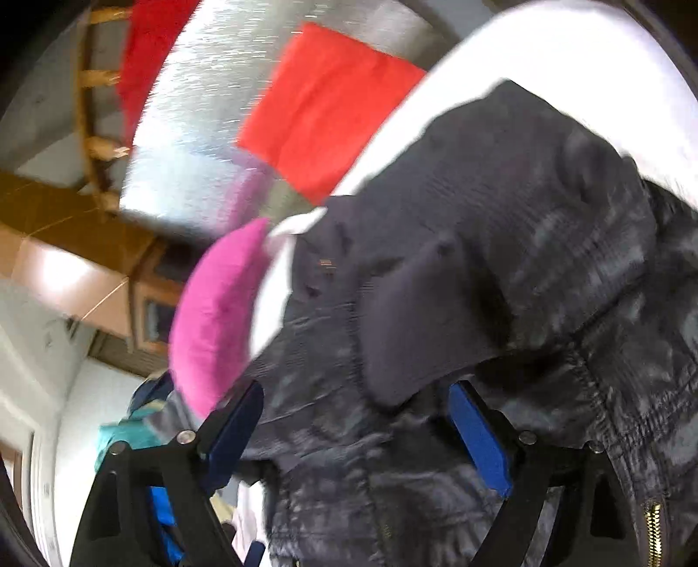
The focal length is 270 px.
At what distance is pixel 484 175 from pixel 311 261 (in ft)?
0.902

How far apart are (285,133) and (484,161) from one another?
57.8cm

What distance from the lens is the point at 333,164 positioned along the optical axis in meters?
0.506

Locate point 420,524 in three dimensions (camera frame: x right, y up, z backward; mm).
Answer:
(44, -139, -128)

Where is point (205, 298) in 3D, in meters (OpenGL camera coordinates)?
(-0.261, 0.018, -0.425)

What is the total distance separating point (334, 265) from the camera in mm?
326

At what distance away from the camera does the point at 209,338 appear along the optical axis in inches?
16.27

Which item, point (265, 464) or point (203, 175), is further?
point (203, 175)

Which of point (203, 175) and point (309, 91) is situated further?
point (203, 175)

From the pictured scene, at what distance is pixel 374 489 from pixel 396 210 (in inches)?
9.29

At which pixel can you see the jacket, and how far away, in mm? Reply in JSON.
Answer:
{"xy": [501, 261], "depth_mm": 132}

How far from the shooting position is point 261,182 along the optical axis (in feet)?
2.436

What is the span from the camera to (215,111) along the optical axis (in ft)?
1.728

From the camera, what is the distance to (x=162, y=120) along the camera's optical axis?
48.7 cm

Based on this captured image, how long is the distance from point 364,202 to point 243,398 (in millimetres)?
256

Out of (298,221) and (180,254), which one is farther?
(180,254)

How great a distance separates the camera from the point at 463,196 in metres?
0.166

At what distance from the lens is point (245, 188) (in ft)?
2.437
